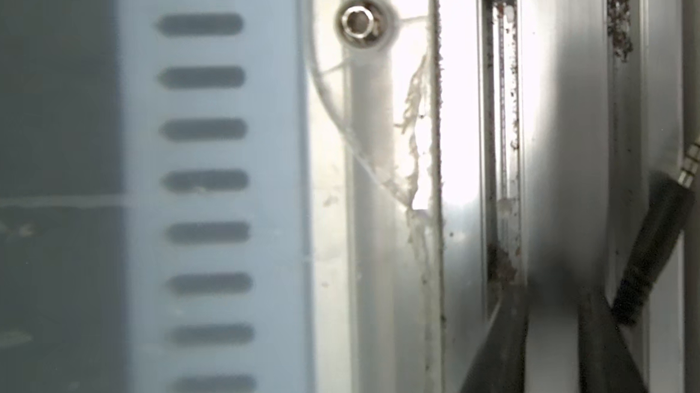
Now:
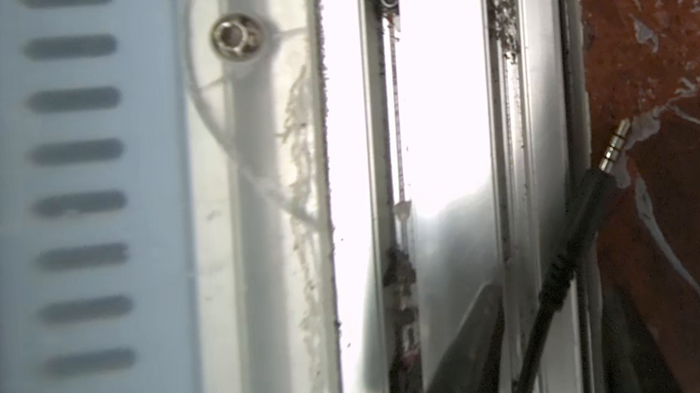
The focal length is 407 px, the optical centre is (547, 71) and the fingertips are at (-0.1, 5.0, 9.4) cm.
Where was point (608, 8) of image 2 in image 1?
out of view
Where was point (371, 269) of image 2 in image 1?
[477, 266]
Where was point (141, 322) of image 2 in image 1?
[259, 300]
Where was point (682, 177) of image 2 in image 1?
out of view
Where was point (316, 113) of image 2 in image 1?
[432, 105]
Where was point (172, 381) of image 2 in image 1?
[287, 360]
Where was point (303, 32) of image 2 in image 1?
[424, 20]
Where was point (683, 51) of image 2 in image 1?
out of view
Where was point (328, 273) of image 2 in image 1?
[437, 268]
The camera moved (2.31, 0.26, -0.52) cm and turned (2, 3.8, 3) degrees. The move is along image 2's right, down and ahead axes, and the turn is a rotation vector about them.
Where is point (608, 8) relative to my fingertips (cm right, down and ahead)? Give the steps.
In image 1: out of view, so can't triangulate
Estimated depth ≈ 11.1 cm
Right of the camera = (x - centre x) × depth / focal length = (608 - 547) × 11.1 / 407 = 1.7 cm
Down from the camera = (y - centre y) × depth / focal length = (8 - 71) × 11.1 / 407 = -1.7 cm
Offset = (right, down, depth) - fingertips = (1.7, -1.7, 11.1) - (-0.1, 5.0, 9.4) = (1.8, -6.7, 1.7) cm
If I closed now, would that point be between the fingertips? no
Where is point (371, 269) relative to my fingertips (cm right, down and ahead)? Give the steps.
In image 1: (477, 266)
Lens distortion: small
Without the rotation = (477, 266) rotated by (-2, -3.8, -3) degrees = (458, 291)
Shift in x = 458 - 371 = 87 px
Pixels from centre = 458 - 547 = -89 px
Depth = (focal length × move right - pixels from centre × move ahead) / shift = (407 × 2.31 - (-89) × (-0.52)) / 87 = (940.17 - 46.28) / 87 = 893.89 / 87 = 10.3 cm
Right of the camera ≈ -4.4 cm
Down from the camera ≈ 4.7 cm
Offset = (right, down, depth) - fingertips = (-4.4, 4.7, 10.3) - (-0.1, 5.0, 9.4) = (-4.3, -0.3, 0.9) cm
If I closed now, would that point be between the fingertips? maybe
